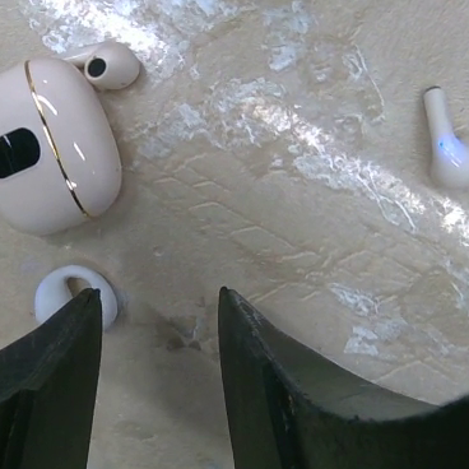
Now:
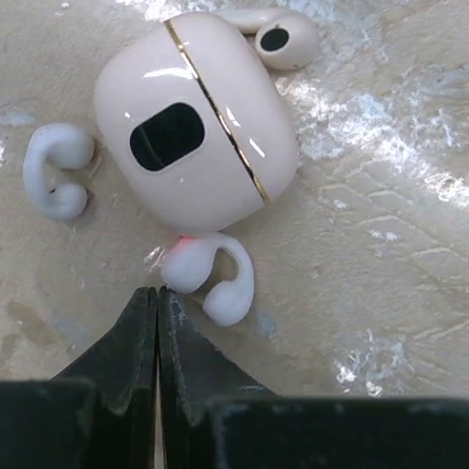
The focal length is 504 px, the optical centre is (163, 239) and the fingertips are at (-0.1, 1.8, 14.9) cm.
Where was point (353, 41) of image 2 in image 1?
[171, 62]
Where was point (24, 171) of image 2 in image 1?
out of view
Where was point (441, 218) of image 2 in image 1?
[251, 202]
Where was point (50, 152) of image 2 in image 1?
out of view
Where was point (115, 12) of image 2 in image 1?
out of view
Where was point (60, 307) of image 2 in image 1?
out of view
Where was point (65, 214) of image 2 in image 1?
out of view
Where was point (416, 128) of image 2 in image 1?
[225, 129]
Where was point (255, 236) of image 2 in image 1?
[106, 224]
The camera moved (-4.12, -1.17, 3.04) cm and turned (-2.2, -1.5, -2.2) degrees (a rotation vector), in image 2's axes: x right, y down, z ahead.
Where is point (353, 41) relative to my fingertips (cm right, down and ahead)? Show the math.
Match in image 1: (171, 62)
Lens distortion: small
Corrected for the turn = (171, 62) rotated by (2.2, 1.5, 2.2) degrees = (192, 40)
Parallax in x = 192 − 353 = -161 px
Pixels from centre = 192 − 163 = 29 px
Depth = (focal length × move right − pixels from centre × move ahead) / parallax = (504 × (-4.12) − 29 × 3.04) / (-161) = (-2076.48 − 88.16) / (-161) = -2164.64 / (-161) = 13.4 cm
Right of the camera = (x − centre x) × depth / focal length = (353 − 163) × 13.4 / 504 = 5.1 cm
Down from the camera = (y − centre y) × depth / focal length = (41 − 239) × 13.4 / 504 = -5.3 cm
Offset = (right, down, depth) − fingertips = (5.1, -5.3, 13.4) − (-0.1, 1.8, 14.9) = (5.2, -7.1, -1.5) cm
Would closing now pinch that exact spot? no
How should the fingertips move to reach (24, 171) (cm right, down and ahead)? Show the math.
Match in image 1: out of view, so can't triangulate
Depth ≈ 13.2 cm
Right of the camera = (x − centre x) × depth / focal length = (24 − 163) × 13.2 / 504 = -3.6 cm
Down from the camera = (y − centre y) × depth / focal length = (171 − 239) × 13.2 / 504 = -1.8 cm
Offset = (right, down, depth) − fingertips = (-3.6, -1.8, 13.2) − (-0.1, 1.8, 14.9) = (-3.5, -3.6, -1.7) cm
Would closing now pinch that exact spot? no
